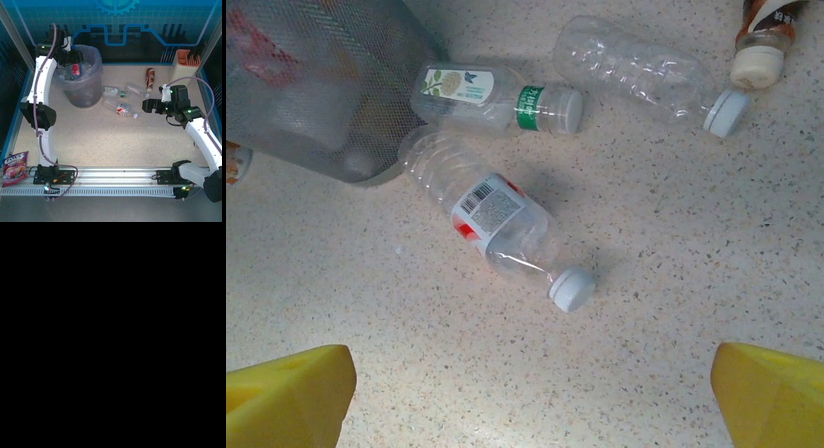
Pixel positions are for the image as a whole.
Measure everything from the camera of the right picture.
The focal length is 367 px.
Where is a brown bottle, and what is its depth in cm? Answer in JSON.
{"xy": [767, 32], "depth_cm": 25.4}
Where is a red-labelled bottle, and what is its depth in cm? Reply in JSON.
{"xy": [502, 225], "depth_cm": 27.2}
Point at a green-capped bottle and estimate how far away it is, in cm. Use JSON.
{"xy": [493, 98], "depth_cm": 32.5}
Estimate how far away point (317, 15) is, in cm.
28.1
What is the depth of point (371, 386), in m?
0.361
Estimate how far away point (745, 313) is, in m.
0.243
